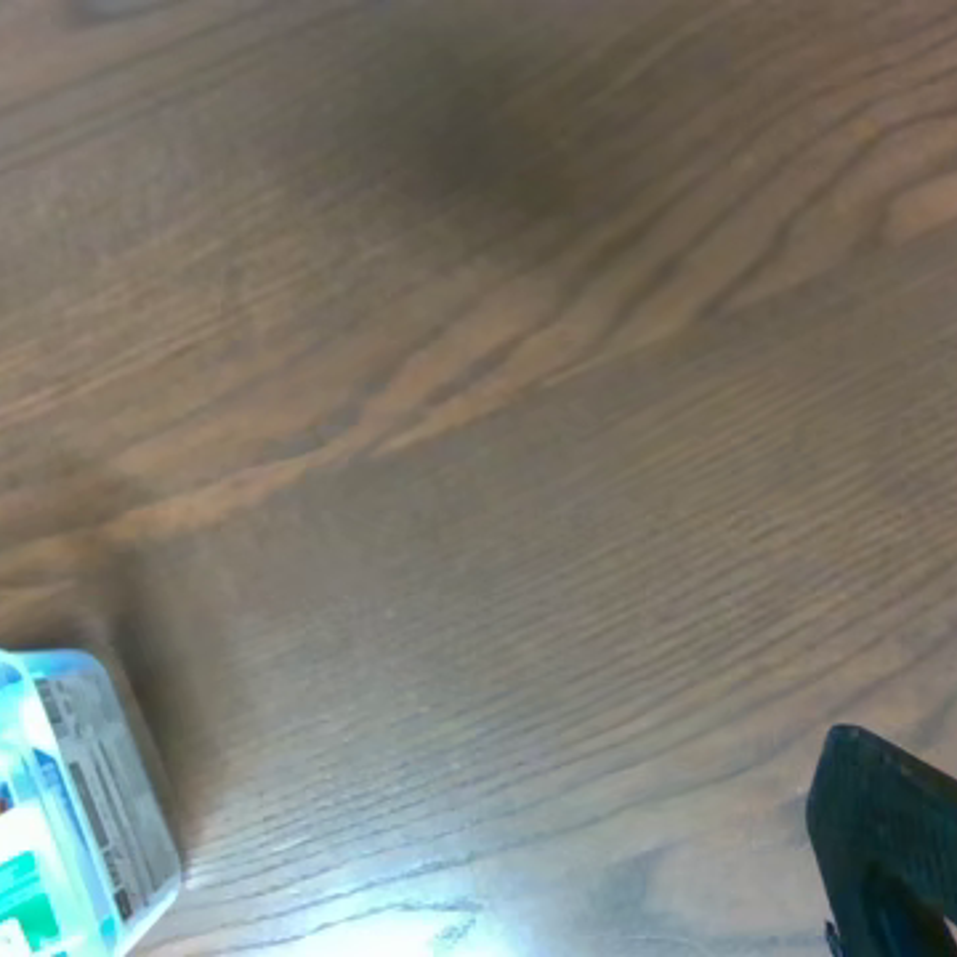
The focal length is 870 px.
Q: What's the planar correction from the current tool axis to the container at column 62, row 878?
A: It's 11.0 centimetres to the left and 17.5 centimetres down.
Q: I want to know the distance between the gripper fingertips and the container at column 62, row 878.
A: That's about 24.8 centimetres.
